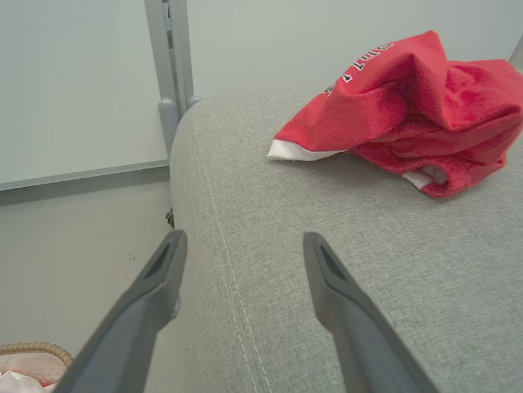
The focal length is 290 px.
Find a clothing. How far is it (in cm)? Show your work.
Pixel: (426, 113)
Opposite edges: (389, 171), (421, 34)
Size in pixels = sqrt((421 - 389)^2 + (171 - 34)^2) = 141 px
True size ≈ 9.6 cm
Distance = focal length * true size / size in pixels = 290 * 9.6 / 141 = 19.7 cm
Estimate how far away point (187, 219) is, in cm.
29.8
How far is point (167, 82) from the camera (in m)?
0.653
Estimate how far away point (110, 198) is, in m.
0.774
